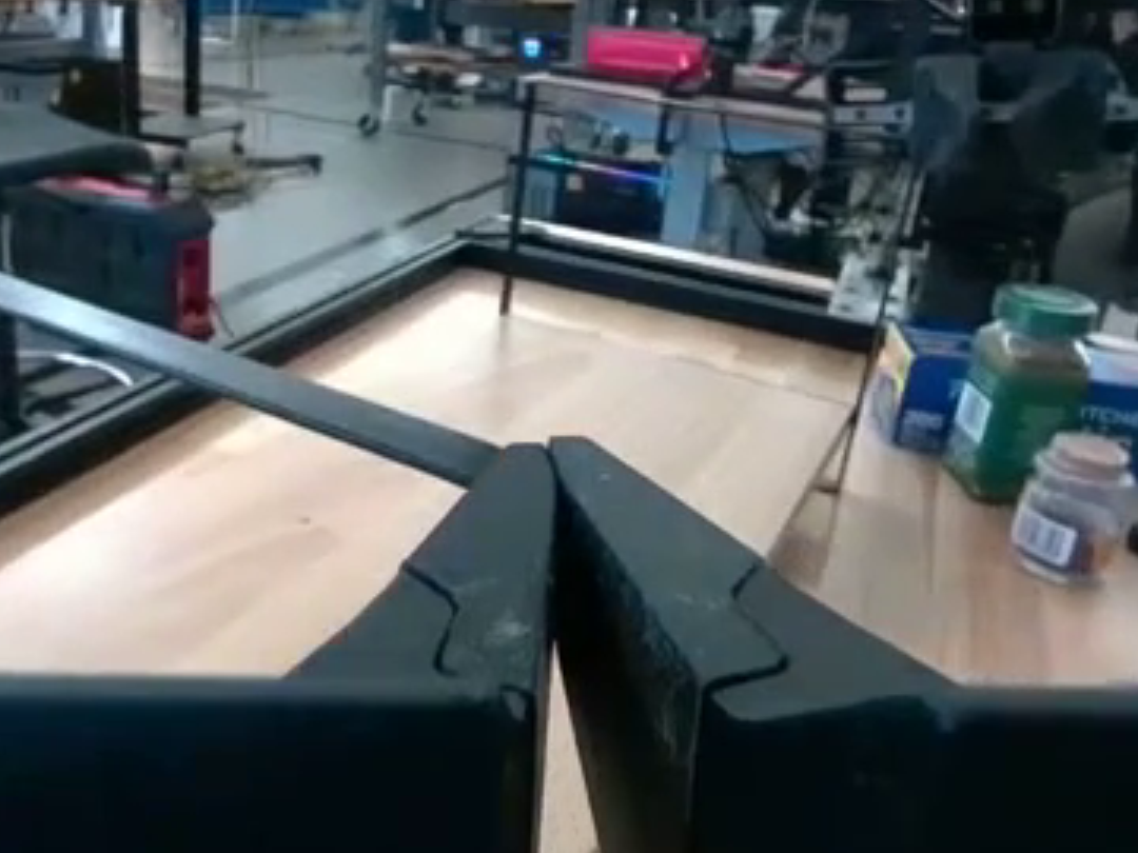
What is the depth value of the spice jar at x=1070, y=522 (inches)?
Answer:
17.6 in.
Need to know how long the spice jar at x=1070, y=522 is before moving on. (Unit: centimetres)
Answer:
6.8 cm.
